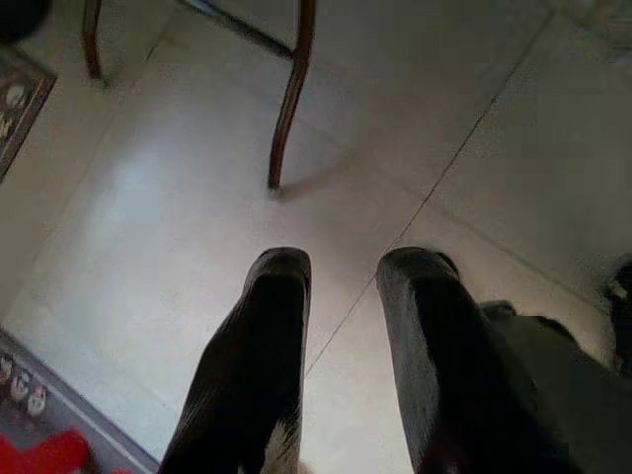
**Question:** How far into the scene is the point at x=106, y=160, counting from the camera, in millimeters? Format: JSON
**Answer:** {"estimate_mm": 744}

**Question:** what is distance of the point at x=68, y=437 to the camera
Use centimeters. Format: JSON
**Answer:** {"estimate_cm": 72.3}

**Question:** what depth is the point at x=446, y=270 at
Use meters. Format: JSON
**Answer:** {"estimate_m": 0.088}

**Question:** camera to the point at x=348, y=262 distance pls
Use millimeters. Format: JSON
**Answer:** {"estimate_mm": 658}

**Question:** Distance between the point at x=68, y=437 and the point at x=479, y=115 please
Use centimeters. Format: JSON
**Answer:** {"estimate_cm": 90.3}

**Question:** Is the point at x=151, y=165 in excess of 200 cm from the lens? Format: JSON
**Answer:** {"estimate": false}

